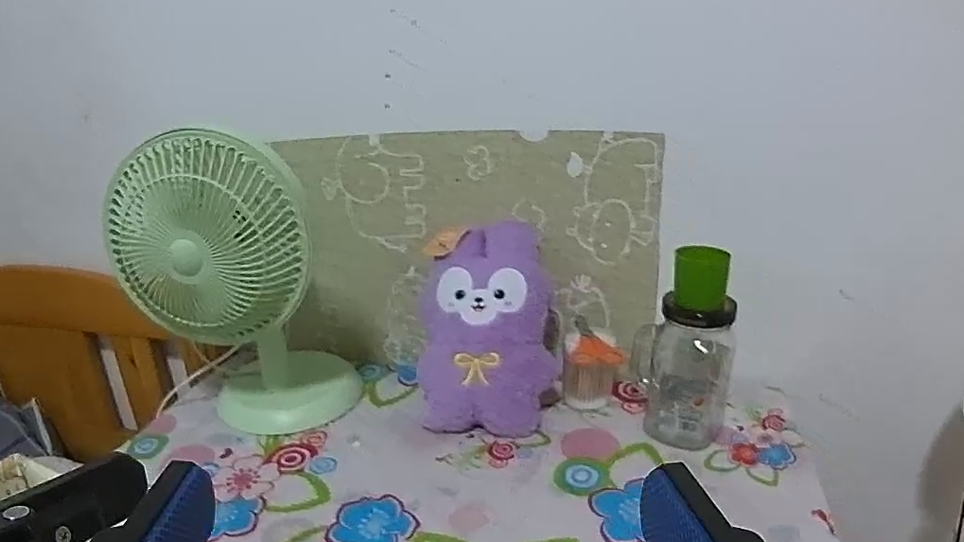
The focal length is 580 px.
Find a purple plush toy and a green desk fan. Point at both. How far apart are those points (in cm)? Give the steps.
Purple plush toy: pixel (485, 363), depth ≈ 55.6 cm
Green desk fan: pixel (206, 239), depth ≈ 48.0 cm
Offset across the image ≈ 27.2 cm
Depth offset = 55.6 − 48.0 = 7.6 cm
Distance = √(offset across the image² + depth offset²) = √(27.2² + 7.6²) = 28.2 cm
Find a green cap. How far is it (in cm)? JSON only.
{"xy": [701, 270], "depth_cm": 46.3}
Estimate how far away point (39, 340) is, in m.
0.91
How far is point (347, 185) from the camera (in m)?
0.68
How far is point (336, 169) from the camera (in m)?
0.67
